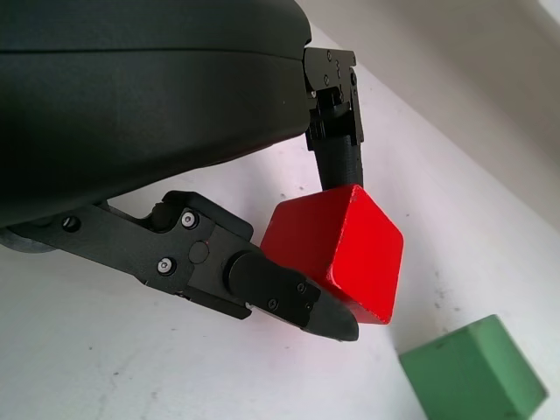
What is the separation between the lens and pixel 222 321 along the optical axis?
0.498ft

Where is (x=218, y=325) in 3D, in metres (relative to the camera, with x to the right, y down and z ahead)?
(-0.027, 0.051, 0.150)

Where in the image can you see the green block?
(472, 372)

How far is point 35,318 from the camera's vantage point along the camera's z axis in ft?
0.360

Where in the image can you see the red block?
(337, 249)

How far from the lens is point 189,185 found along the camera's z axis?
0.165 m

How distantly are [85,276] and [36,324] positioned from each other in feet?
0.067

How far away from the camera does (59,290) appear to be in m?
0.117

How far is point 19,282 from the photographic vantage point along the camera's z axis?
11.1 cm

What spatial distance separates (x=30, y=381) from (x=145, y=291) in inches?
1.72

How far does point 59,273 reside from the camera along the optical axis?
118mm

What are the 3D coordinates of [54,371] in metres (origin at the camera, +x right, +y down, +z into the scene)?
(-0.071, 0.052, 0.108)

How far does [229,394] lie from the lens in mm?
140

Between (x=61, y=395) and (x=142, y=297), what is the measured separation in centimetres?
3.9

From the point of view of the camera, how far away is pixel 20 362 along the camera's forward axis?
104mm
